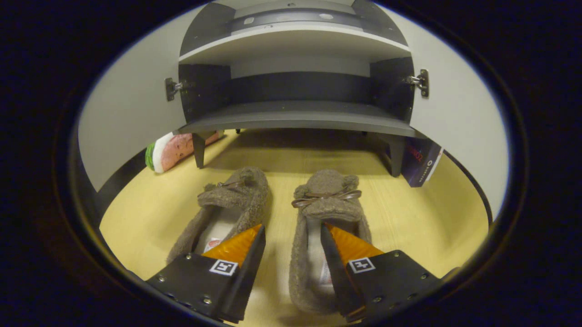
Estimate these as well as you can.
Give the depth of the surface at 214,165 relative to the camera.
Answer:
around 14.7 in
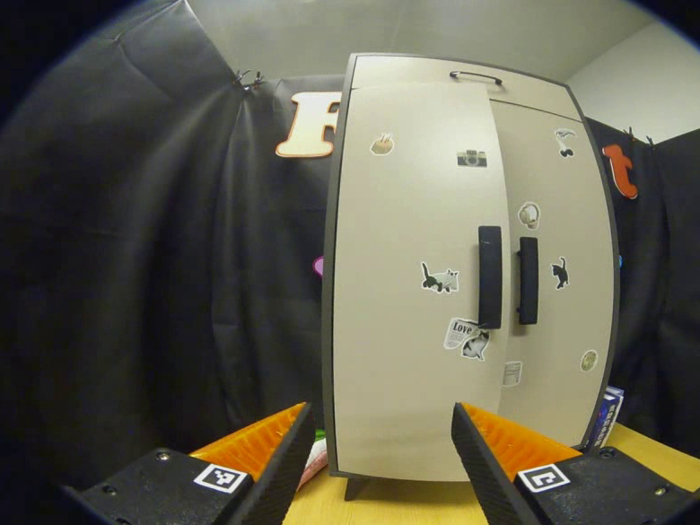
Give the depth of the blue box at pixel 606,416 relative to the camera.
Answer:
around 10.8 in
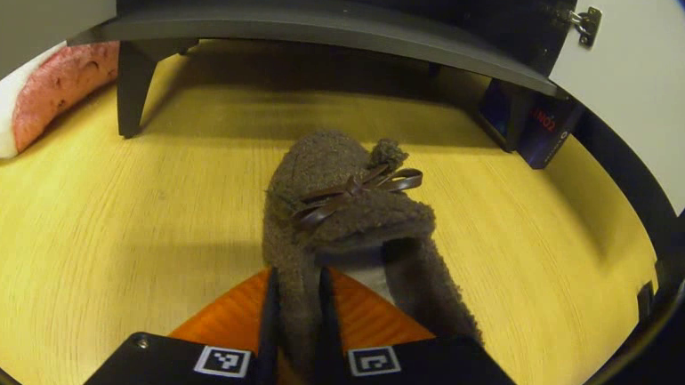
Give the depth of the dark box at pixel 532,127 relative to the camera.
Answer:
around 12.6 in
